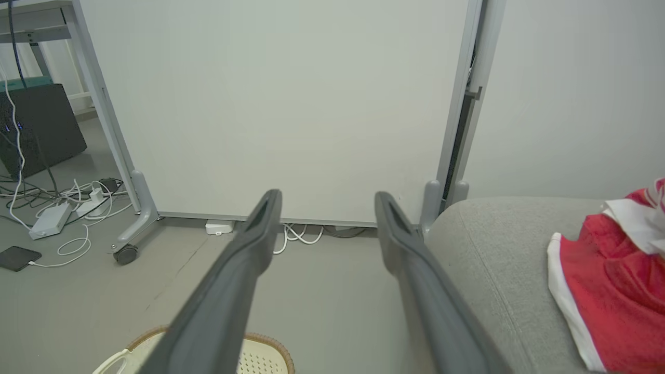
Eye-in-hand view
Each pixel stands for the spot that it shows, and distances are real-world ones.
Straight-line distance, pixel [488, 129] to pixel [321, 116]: 44.0 cm.
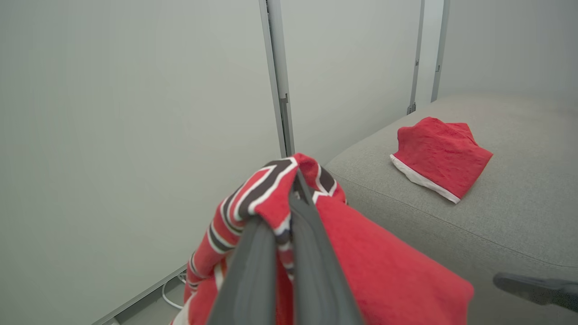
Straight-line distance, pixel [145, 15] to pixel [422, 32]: 148.3 cm.
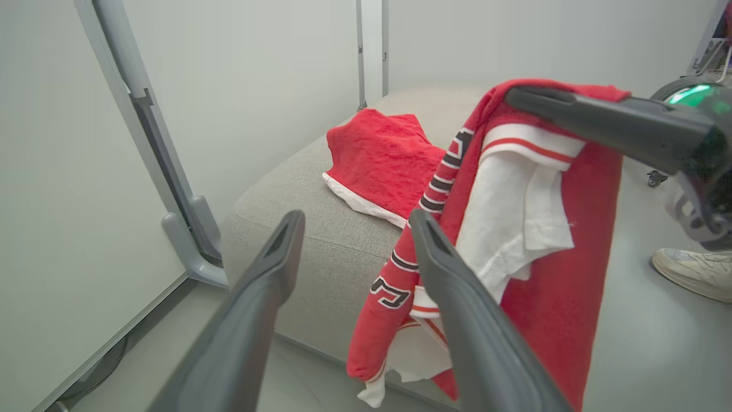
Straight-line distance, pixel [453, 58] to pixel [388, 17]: 36.2 cm.
